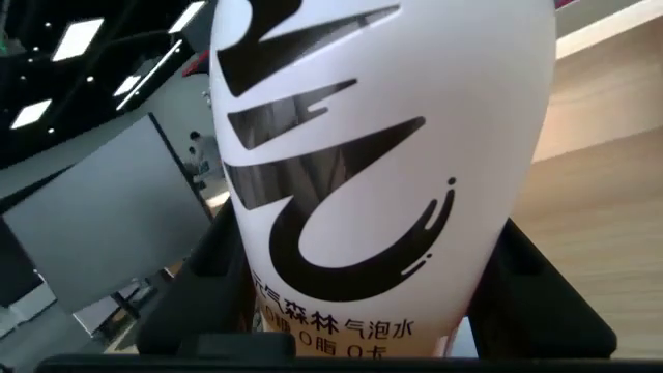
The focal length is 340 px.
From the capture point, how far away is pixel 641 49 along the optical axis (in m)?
0.355

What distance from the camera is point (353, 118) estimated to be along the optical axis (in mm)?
56

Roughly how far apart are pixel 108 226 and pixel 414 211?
84.8 cm

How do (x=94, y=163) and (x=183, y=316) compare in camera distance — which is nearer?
(x=183, y=316)

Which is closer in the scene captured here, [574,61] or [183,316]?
[183,316]

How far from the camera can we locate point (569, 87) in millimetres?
411

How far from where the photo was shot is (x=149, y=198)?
704 millimetres

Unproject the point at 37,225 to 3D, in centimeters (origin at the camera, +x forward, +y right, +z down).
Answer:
(76.6, -65.4, 8.9)

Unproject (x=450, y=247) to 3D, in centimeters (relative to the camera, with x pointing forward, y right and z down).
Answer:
(6.8, 2.5, 1.2)

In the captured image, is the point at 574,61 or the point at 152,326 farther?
the point at 574,61

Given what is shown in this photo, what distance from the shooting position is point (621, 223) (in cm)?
33.2

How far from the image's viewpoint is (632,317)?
0.842 feet

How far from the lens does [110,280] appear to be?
809 millimetres

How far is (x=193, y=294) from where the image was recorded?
0.075 m

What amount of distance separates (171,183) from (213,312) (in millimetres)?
678

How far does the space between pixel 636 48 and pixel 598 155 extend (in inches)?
5.29

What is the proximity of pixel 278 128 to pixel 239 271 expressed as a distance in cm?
4.0
